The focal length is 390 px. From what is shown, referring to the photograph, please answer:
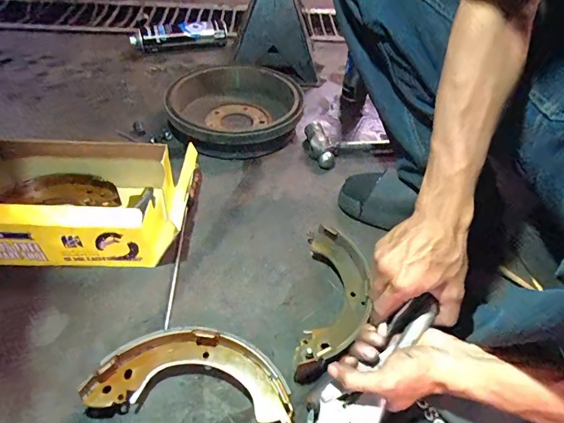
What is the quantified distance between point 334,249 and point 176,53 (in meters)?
0.794

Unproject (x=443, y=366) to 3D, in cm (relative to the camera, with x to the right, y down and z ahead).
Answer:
(15.6, 15.0, 37.9)

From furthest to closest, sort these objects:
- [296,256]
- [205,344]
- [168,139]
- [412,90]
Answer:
[168,139] > [296,256] > [412,90] > [205,344]

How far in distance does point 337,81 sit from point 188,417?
0.874 meters

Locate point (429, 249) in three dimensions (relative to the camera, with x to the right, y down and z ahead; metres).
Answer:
(0.154, 0.039, 0.407)

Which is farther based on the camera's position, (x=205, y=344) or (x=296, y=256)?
(x=296, y=256)

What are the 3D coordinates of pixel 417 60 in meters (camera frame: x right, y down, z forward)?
(0.179, -0.199, 0.516)

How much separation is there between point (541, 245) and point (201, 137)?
23.30 inches

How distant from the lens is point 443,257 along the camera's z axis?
0.406m

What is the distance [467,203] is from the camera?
40.7cm

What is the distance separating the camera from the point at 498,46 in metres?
0.383

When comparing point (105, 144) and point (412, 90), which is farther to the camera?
point (105, 144)

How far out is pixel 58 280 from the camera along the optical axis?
0.571 metres

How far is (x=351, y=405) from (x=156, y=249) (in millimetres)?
338

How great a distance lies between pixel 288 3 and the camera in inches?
39.52

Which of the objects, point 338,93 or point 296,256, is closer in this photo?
point 296,256

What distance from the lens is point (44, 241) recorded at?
0.544 m

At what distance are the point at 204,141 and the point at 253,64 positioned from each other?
32.3 cm

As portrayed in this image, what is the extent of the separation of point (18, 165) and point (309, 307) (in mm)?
523

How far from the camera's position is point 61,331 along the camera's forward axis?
1.682 feet

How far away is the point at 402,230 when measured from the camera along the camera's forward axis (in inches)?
17.06

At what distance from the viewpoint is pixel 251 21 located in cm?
99.3

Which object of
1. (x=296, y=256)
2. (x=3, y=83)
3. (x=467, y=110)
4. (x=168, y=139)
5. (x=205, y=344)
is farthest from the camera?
(x=3, y=83)
